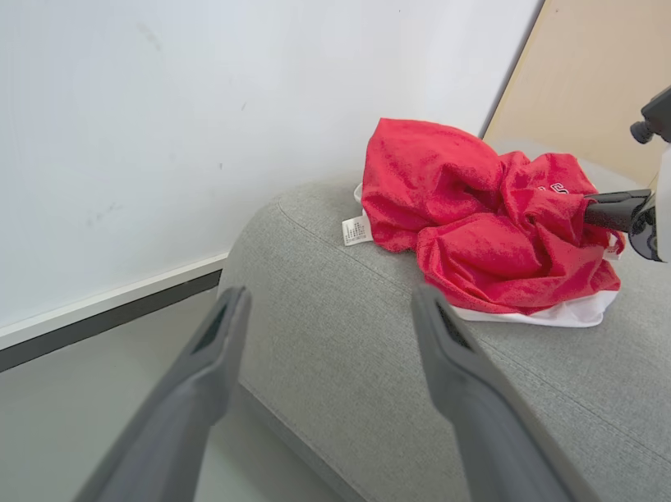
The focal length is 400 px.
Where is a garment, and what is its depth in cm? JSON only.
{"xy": [479, 208], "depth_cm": 37.9}
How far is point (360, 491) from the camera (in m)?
0.410
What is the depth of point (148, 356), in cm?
62.4
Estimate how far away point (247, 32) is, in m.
0.563
